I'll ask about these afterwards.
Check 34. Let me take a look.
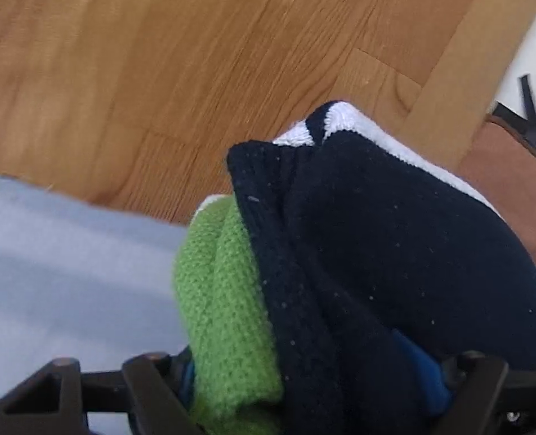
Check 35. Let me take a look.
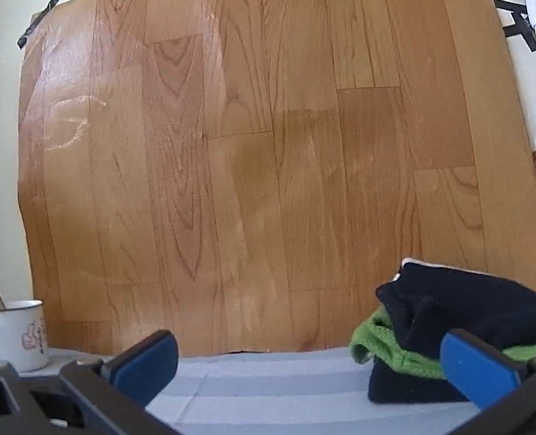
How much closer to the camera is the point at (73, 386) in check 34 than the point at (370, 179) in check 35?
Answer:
18.0 inches
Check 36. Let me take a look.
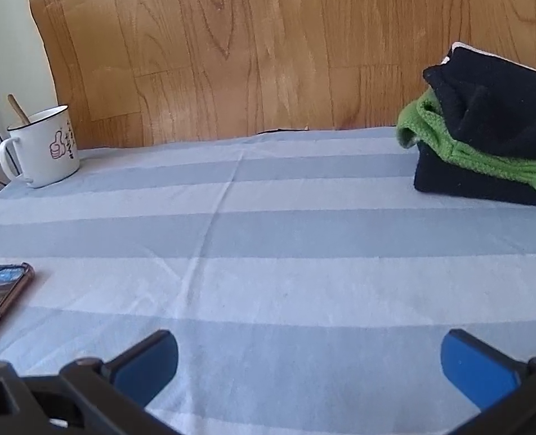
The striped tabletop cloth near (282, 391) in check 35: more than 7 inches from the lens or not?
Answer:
Yes
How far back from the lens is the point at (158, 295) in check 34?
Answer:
11.7 inches
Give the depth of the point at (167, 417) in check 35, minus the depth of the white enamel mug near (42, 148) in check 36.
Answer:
-5.8 inches
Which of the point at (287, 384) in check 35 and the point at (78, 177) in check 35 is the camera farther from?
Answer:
The point at (78, 177) in check 35
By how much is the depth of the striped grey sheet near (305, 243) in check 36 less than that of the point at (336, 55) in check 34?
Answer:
3.0 inches
